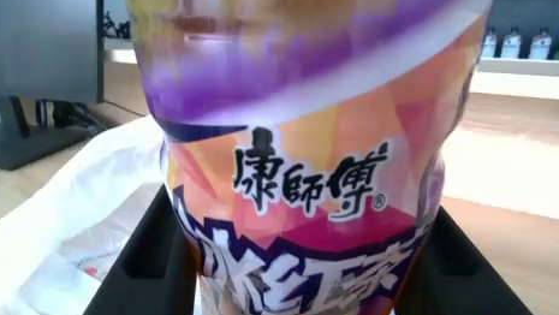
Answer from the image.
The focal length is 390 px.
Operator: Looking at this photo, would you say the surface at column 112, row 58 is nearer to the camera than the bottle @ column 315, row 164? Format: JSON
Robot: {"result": false}
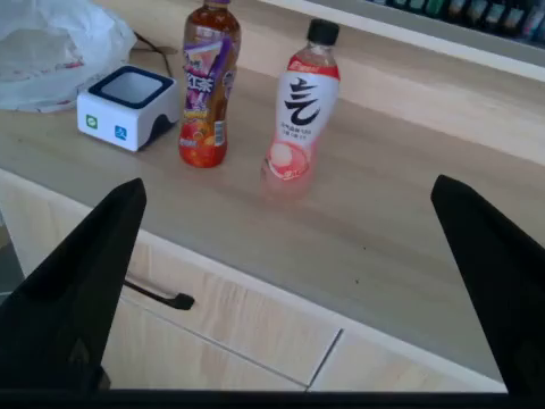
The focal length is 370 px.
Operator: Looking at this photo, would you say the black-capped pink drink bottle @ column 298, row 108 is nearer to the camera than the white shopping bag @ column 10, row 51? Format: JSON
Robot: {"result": true}
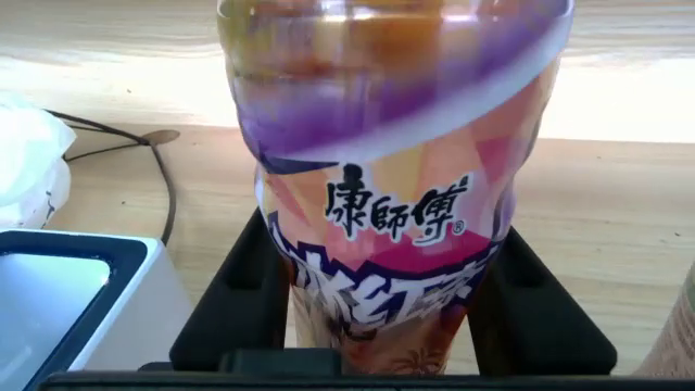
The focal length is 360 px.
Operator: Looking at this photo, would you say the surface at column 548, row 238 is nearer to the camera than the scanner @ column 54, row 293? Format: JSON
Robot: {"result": false}
